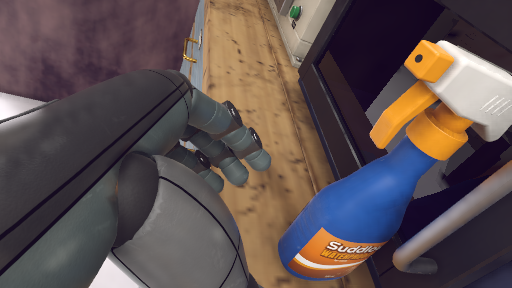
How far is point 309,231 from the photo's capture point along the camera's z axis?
0.864 feet

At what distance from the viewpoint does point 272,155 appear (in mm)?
413

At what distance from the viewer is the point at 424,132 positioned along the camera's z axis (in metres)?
0.206

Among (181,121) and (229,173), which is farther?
(229,173)

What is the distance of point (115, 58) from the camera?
55.15 inches

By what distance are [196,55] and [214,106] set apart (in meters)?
0.721

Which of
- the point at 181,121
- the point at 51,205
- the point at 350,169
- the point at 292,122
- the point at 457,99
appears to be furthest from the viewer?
the point at 292,122

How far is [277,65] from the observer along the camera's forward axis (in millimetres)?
620

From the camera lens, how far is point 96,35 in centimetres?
132.4

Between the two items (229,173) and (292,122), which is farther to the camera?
(292,122)

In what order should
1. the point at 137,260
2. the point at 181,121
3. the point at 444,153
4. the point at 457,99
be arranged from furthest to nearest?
the point at 444,153, the point at 457,99, the point at 181,121, the point at 137,260

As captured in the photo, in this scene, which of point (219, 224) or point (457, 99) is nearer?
point (219, 224)

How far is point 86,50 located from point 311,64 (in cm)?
120.6

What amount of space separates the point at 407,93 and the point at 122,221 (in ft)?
0.565

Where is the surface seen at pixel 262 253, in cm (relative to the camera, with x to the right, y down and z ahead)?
(0.6, 10.3, 30.1)

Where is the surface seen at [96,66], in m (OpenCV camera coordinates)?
(-0.706, -0.343, 1.417)

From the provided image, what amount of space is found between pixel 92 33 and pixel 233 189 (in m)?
1.273

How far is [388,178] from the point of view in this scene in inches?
9.04

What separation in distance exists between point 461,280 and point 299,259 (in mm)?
119

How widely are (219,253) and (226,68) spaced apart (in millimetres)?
466

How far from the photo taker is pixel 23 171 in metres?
0.062

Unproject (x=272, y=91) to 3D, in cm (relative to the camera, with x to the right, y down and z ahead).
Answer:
(2.8, -8.8, 53.6)

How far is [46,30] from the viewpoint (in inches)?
50.74
